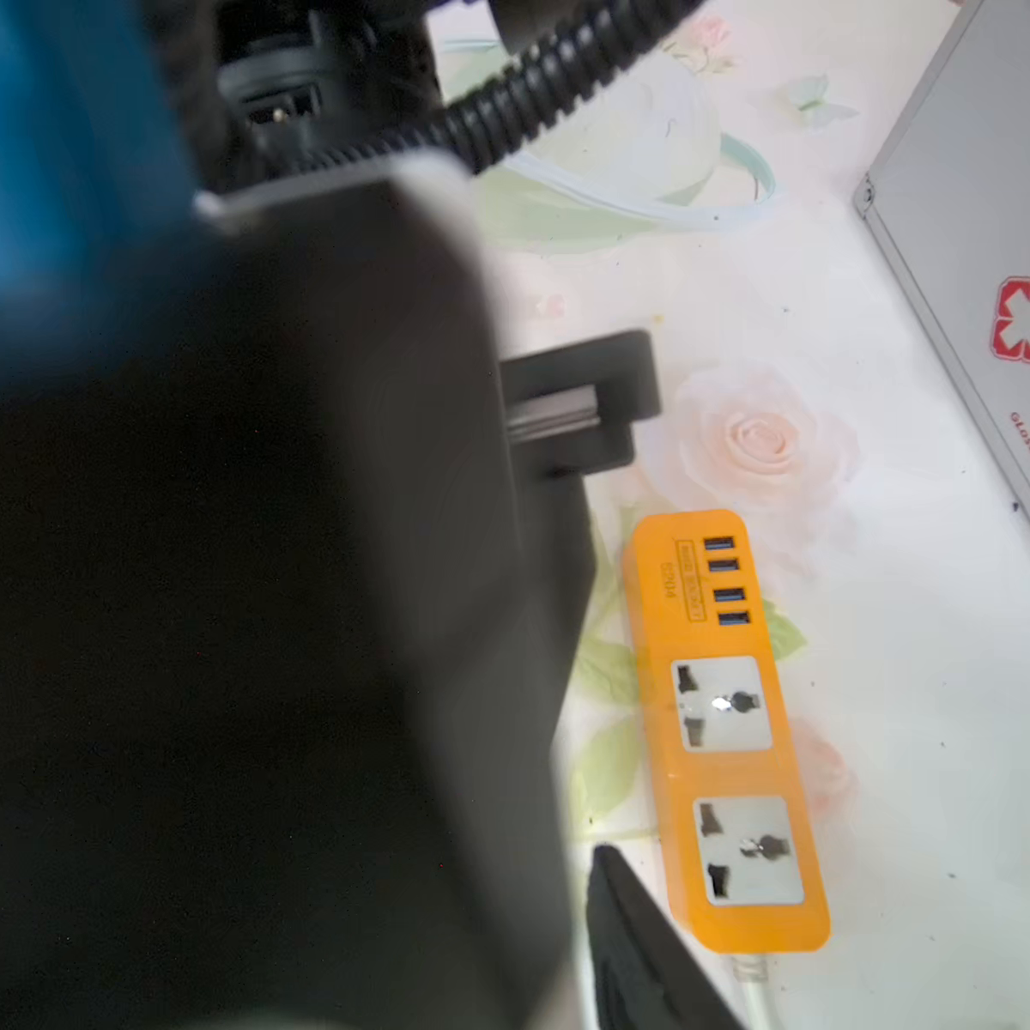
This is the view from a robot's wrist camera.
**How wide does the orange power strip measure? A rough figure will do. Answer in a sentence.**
The span of the orange power strip from edge to edge is 54mm.

